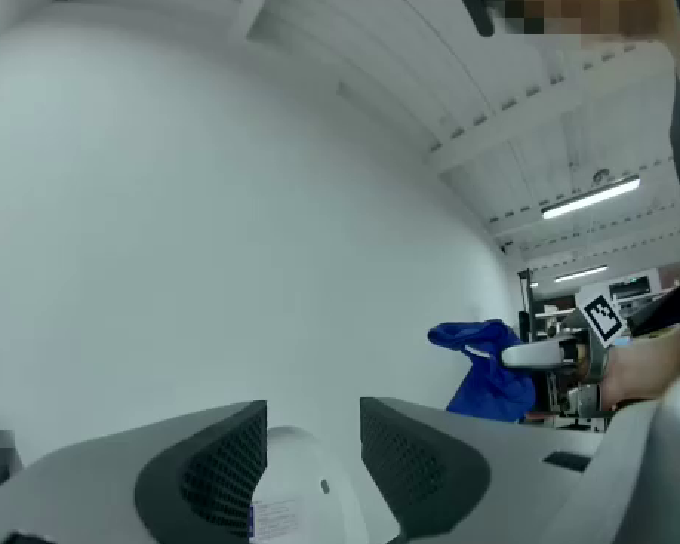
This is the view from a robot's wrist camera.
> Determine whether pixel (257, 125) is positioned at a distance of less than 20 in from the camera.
nope
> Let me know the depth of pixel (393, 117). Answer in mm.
about 1683 mm
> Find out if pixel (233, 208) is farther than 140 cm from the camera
nope
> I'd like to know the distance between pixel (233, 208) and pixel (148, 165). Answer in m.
about 0.281 m
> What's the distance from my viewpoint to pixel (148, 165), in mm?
about 476 mm
